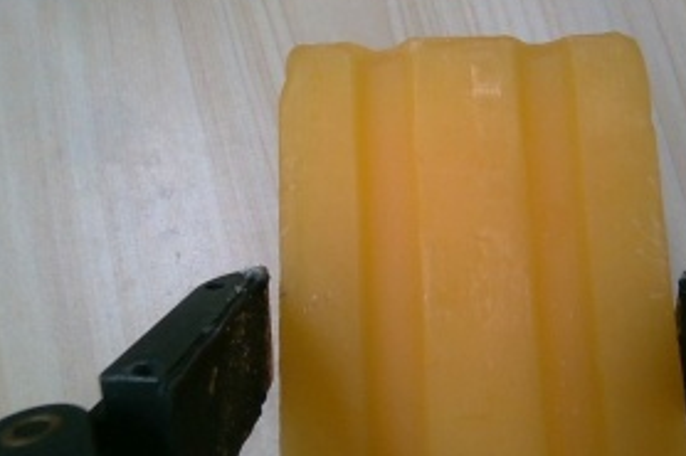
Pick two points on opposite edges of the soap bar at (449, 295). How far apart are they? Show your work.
Real size ~ 5.9 cm
Edge pixels: (283, 299), (671, 292)
Size in the image = sqrt((671 - 283)**2 + (299 - 292)**2) = 388 px
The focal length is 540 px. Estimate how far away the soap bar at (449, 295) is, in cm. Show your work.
Distance = focal length * real size / size in the image = 540 * 5.9 / 388 = 8.2 cm
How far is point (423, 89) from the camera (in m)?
0.084
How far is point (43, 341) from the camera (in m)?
0.179
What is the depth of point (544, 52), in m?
0.102
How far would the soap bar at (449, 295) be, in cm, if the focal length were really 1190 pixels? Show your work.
Distance = focal length * real size / size in the image = 1190 * 5.9 / 388 = 18.1 cm
